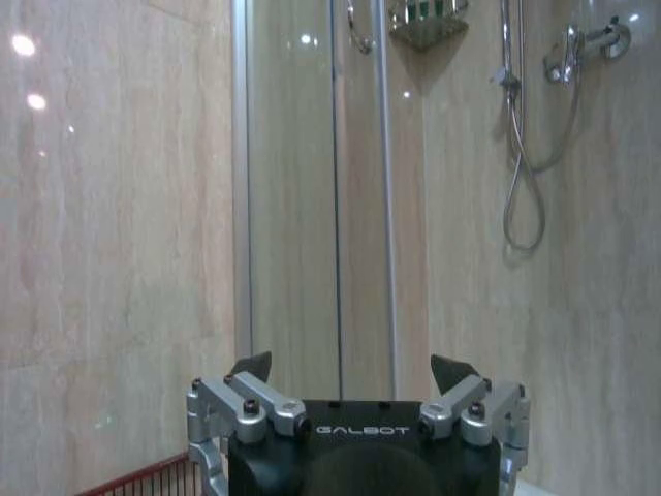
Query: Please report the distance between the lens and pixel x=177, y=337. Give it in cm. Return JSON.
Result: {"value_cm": 81.5}
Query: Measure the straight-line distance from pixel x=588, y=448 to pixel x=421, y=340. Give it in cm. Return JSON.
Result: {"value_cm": 57.7}
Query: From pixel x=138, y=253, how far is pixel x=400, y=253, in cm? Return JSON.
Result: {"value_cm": 87.9}
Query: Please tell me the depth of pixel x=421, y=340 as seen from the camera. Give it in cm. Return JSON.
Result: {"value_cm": 138.4}
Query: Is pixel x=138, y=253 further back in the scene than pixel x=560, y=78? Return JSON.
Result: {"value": false}
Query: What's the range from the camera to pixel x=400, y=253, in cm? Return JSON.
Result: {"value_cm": 130.2}
